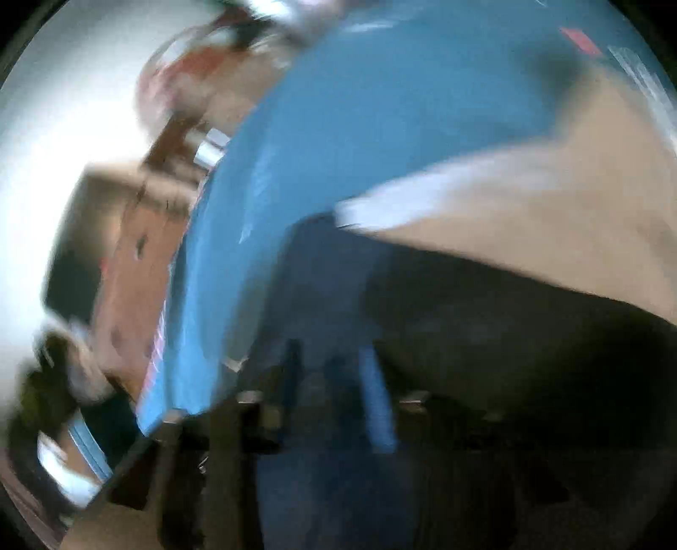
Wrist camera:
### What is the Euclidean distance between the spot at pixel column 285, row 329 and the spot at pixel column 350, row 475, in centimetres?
10.4 cm or so.

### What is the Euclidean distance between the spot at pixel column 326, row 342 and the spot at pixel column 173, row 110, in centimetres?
165.0 cm or so.

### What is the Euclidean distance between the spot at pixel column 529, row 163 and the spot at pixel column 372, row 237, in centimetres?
9.7 cm or so.

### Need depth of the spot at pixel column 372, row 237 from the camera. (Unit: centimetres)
The spot at pixel column 372, row 237 sits about 15.1 cm away.

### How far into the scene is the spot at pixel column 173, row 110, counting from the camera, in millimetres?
Depth: 1037 mm.

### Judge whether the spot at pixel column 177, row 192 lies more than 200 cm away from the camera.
no

